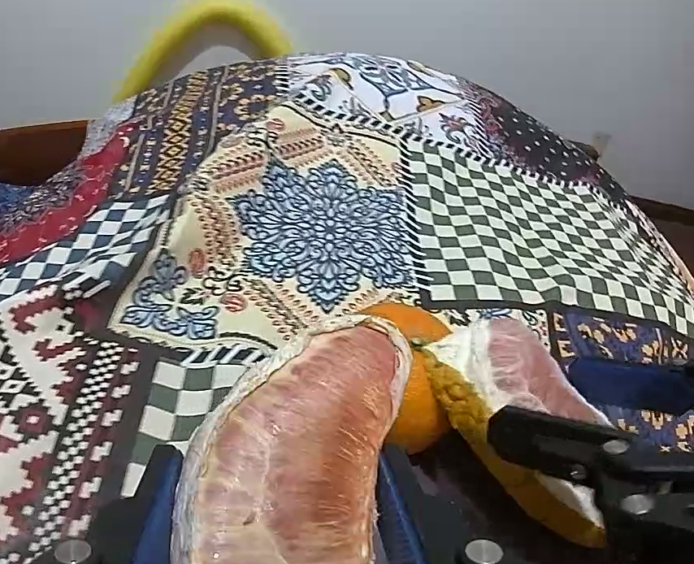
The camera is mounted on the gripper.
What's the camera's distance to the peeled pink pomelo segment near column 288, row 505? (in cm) 9.1 cm or so.
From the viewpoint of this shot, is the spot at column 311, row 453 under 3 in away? No
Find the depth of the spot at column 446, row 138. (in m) 0.435 m or so.
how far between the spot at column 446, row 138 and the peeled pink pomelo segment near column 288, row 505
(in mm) Looks like 399 mm.
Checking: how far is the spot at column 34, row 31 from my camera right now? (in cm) Looks like 97.8 cm.
